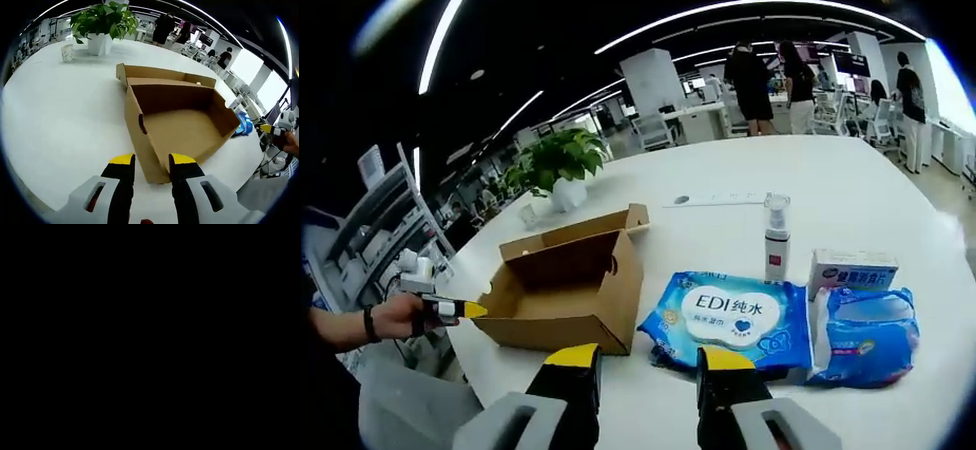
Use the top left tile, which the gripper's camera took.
**Question:** Which has the larger distance to the camera, the shoe box at 180,122 or point 201,49?
**Answer:** point 201,49

**Question:** how far away is point 113,90 from the shoe box at 180,122
(in cm)
**Answer:** 21

**Question:** How much farther away does point 215,47 sit than point 190,173, in cm?
**Answer:** 458

**Question:** Estimate how far from the lens point 126,38 is. (in cm)
**Answer:** 230

**Question:** Which one is closer to the lens, point 113,90 or point 161,174, in this image?
**Answer:** point 161,174

**Question:** Looking at this photo, what's the depth of point 92,101, in cm?
**Answer:** 22

